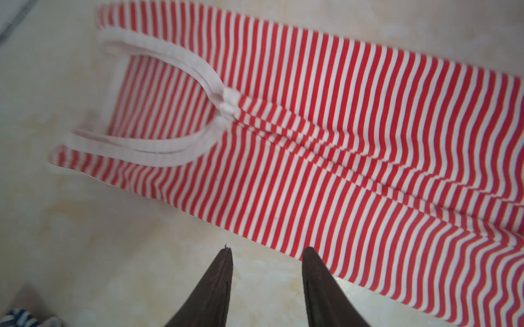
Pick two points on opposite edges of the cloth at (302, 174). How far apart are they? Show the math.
Real size ≈ 20.2 cm
Edge pixels: (283, 252), (337, 36)
Apparent size = sqrt((337 - 283)^2 + (252 - 36)^2) = 223 px
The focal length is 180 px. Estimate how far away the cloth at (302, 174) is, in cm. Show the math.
Distance from the camera = focal length * real size / apparent size = 180 * 20.2 / 223 = 16.3 cm
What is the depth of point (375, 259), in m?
0.170
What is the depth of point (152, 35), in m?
0.193
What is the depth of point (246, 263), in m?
0.183
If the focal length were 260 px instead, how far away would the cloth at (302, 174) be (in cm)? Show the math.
Distance from the camera = focal length * real size / apparent size = 260 * 20.2 / 223 = 23.6 cm
